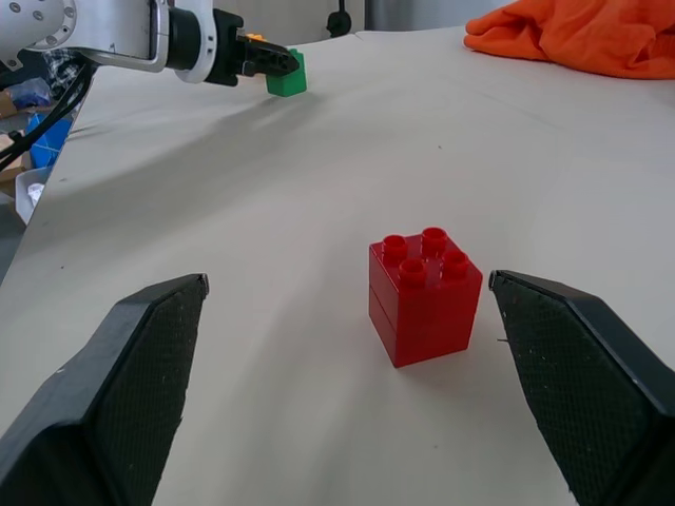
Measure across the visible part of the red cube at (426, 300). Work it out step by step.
Actual size ≈ 4.6 cm
Edge pixels: (410, 237), (441, 355)
Size in pixels = √((441 - 410)² + (355 - 237)²) = 122 px
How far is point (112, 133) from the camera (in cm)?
37.5
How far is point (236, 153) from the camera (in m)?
0.326
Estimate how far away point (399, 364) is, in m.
0.156
